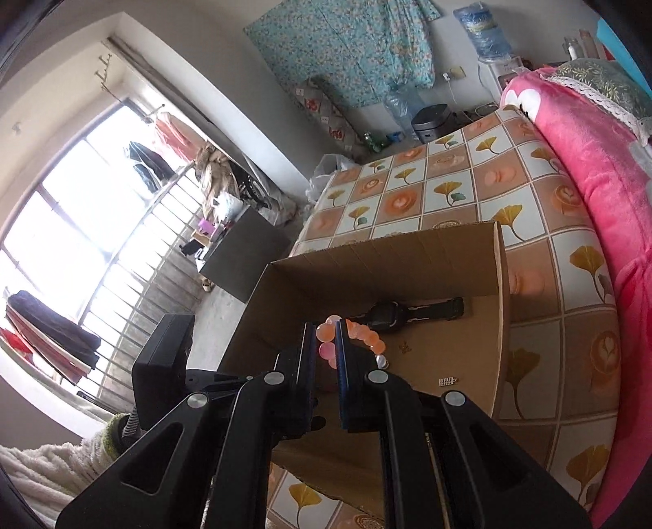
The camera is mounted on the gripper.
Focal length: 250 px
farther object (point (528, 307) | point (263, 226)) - Point (263, 226)
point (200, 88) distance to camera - 1.24 meters
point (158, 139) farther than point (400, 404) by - 1.79 meters
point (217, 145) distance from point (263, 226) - 0.76 meters
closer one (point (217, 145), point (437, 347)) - Point (437, 347)
